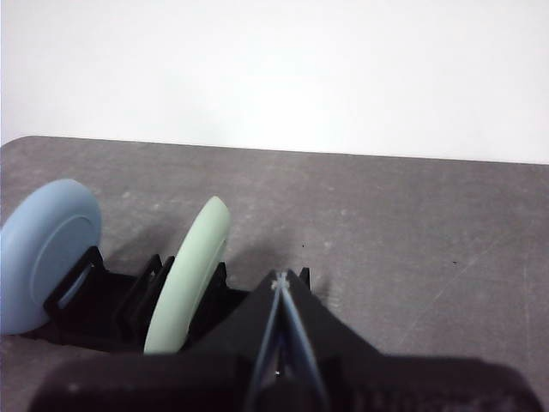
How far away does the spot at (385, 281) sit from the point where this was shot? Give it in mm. Approximately 554 mm.
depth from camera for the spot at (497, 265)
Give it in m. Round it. Approximately 0.56 m.
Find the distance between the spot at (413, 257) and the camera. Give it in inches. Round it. Approximately 23 in.
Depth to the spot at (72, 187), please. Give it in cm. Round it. Approximately 48 cm.
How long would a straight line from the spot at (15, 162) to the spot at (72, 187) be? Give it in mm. Approximately 545 mm.
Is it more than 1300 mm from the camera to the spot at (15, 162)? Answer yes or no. No.
